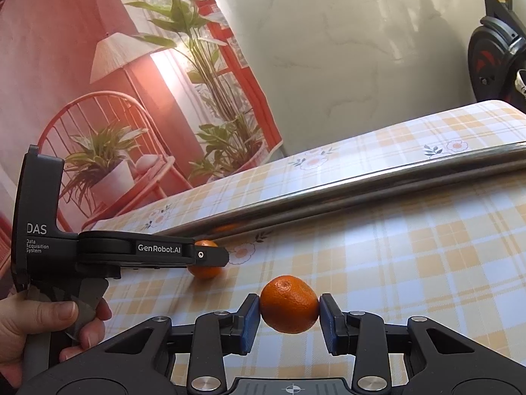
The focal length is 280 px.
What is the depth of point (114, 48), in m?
0.587
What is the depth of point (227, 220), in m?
0.299
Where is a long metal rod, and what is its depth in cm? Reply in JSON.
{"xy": [366, 189], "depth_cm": 25.2}
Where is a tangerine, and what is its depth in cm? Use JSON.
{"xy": [288, 303], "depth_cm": 13.3}
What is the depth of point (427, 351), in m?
0.067
